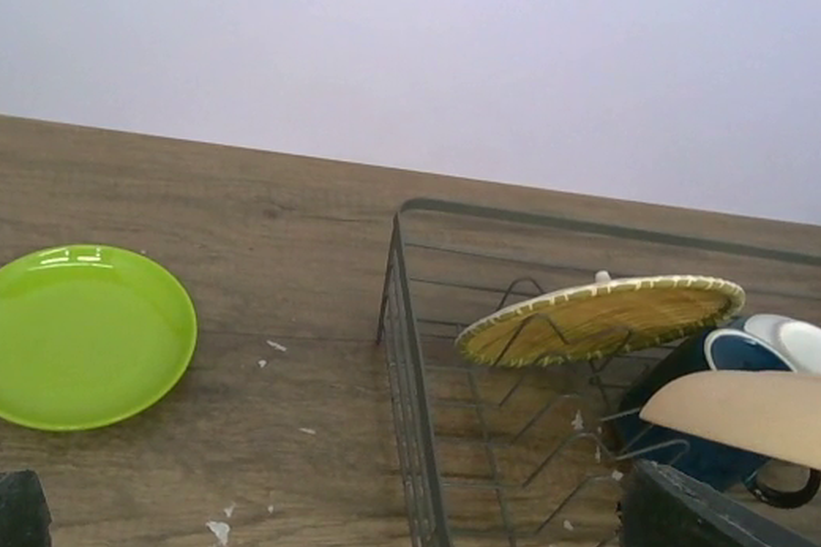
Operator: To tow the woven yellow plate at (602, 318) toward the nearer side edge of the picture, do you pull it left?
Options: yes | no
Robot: no
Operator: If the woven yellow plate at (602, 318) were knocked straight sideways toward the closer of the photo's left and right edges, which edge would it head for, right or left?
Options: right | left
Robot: right
